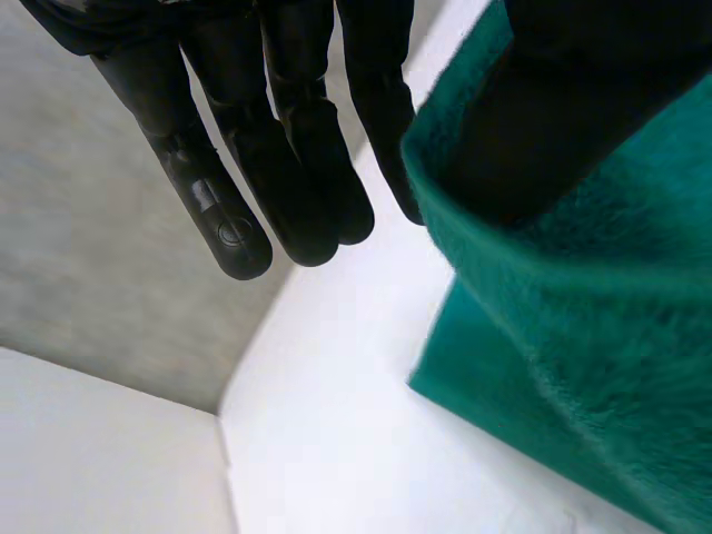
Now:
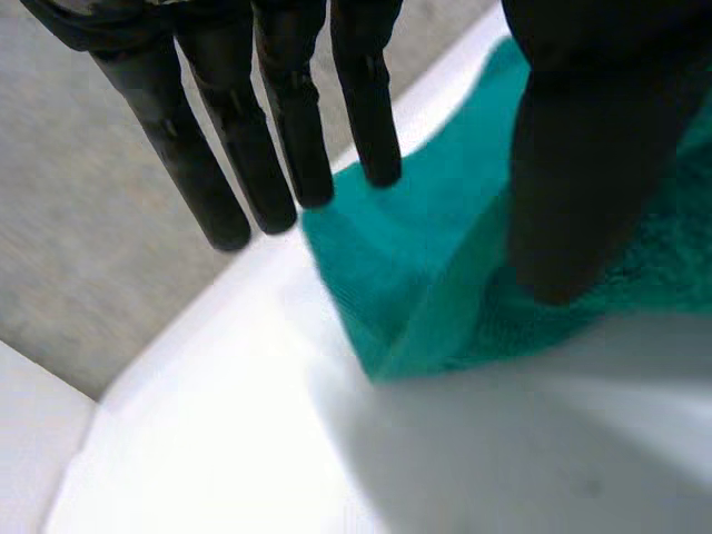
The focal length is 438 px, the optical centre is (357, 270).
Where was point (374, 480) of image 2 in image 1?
[509, 475]
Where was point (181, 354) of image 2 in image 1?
[285, 369]
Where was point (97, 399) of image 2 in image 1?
[216, 413]
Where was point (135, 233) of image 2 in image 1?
[205, 271]
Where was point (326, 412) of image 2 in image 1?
[452, 424]
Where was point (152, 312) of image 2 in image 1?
[237, 331]
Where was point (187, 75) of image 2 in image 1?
[210, 120]
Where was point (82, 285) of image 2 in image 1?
[176, 326]
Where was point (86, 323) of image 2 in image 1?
[188, 355]
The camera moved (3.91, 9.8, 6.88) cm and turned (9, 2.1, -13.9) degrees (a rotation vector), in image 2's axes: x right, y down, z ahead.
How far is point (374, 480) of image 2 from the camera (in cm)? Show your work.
Same point in image 1: (509, 475)
Lens distortion: small
Without the rotation = (509, 475) rotated by (-9, -2.1, 13.9) degrees = (439, 596)
Shift in y = 596 − 480 = 116 px
Pixels from centre = 596 − 270 = 326 px
Depth = (focal length × move down − pixels from centre × move ahead) / shift = (438 × 9.8 − 326 × 6.88) / 116 = (4292.4 − 2242.88) / 116 = 2049.52 / 116 = 17.7 cm
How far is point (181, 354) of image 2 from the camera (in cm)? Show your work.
Same point in image 1: (285, 369)
Lens distortion: small
Without the rotation = (285, 369) rotated by (-9, -2.1, 13.9) degrees = (233, 421)
Shift in y = 421 − 354 = 67 px
Pixels from centre = 421 − 270 = 151 px
Depth = (focal length × move down − pixels from centre × move ahead) / shift = (438 × 9.8 − 151 × 6.88) / 67 = (4292.4 − 1038.88) / 67 = 3253.52 / 67 = 48.6 cm
